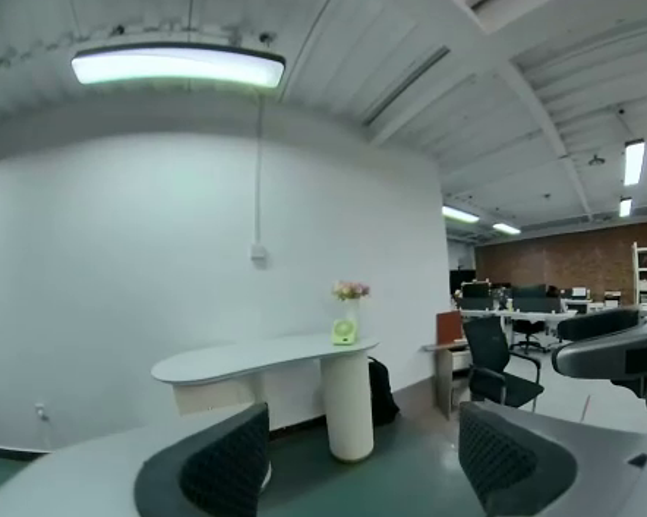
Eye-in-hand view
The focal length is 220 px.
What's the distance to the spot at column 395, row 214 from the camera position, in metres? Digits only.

1.958

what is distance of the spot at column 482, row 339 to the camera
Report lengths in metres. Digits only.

1.471

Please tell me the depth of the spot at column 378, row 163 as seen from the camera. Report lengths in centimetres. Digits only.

196.1

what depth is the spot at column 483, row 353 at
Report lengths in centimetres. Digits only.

139.4

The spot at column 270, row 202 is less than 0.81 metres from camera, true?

no

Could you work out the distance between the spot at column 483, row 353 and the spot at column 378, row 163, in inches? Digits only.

75.8

